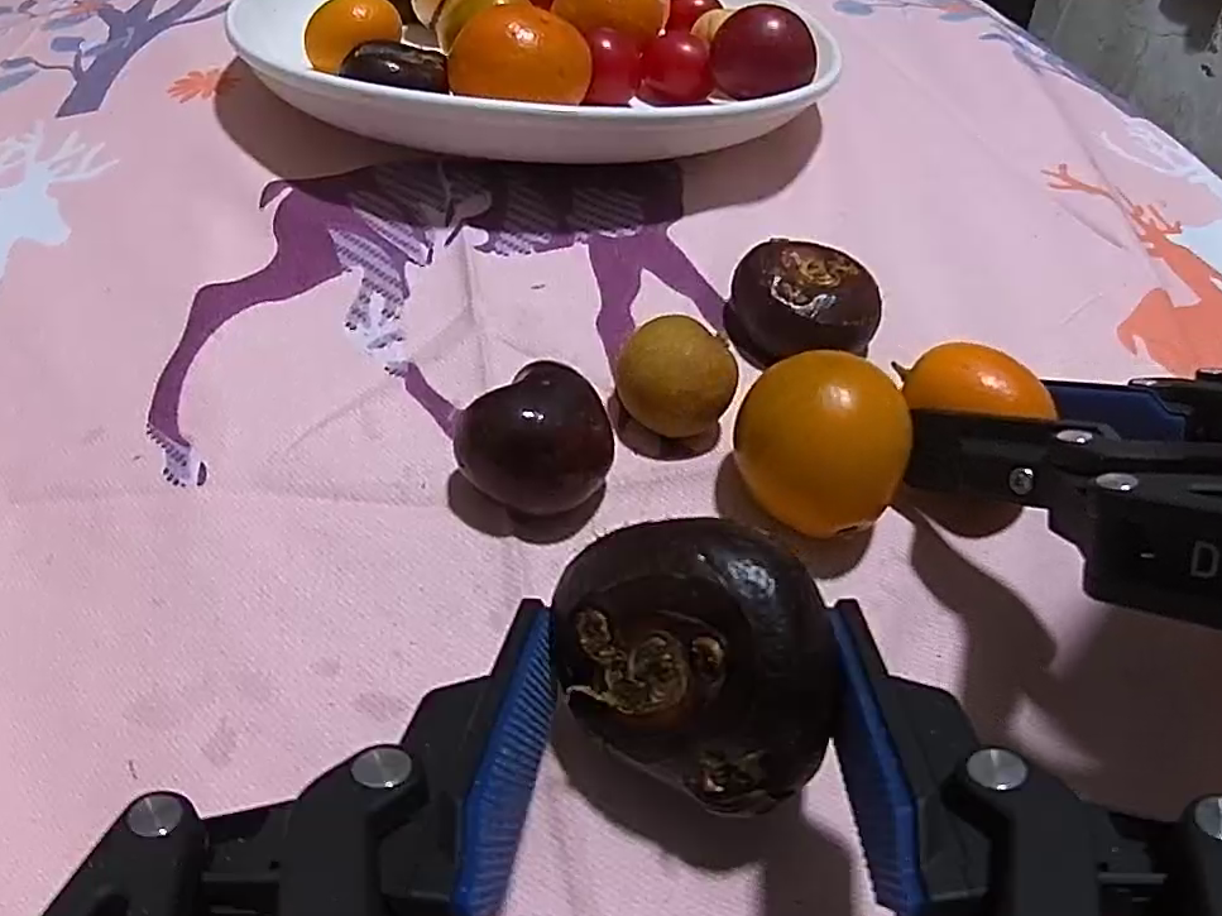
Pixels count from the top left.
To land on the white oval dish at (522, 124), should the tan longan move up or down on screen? Up
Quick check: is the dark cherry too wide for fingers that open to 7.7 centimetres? Nope
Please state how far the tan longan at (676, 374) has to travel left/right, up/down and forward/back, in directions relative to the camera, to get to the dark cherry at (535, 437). 2.6 centimetres to the left, then 1.3 centimetres down, then 2.2 centimetres back
